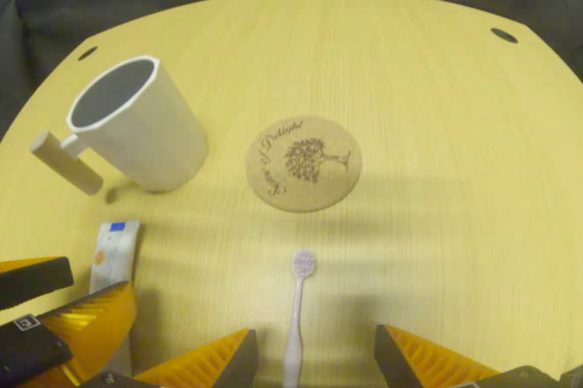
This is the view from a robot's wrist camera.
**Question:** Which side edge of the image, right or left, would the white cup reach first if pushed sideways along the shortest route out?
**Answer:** left

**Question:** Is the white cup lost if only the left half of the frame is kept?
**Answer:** no

